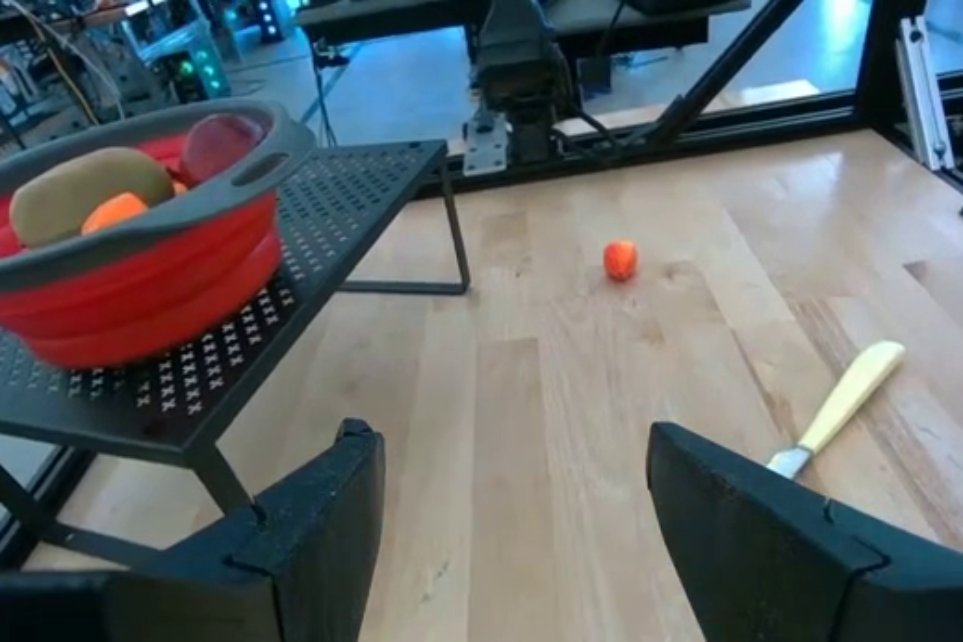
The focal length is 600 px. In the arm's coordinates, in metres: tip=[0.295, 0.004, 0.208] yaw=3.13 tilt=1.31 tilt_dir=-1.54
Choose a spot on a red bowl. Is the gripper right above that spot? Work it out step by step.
Red bowl: pixel (104, 260)
Spot straight below the gripper: below the image
Offset right in the image ~ -0.151 m
Offset up in the image ~ 0.129 m
Image right, in the arm's axes = (cos(yaw), sin(yaw)) = (cos(3.13), sin(3.13)) = (-1.000, 0.012)
Image up, in the arm's axes = (-sin(yaw), cos(yaw)) = (-0.012, -1.000)
Move = offset right * image right + offset up * image up = -0.151 * (-1.000, 0.012) + 0.129 * (-0.012, -1.000) = (0.149, -0.131) m
Target = tip + move = (0.295, 0.004) + (0.149, -0.131) = (0.444, -0.127) m
Length of the move = sqrt(0.149**2 + (-0.131)**2) = 0.198 m
Lined up (within 0.02 m)? 0.198 >= 0.02, so no
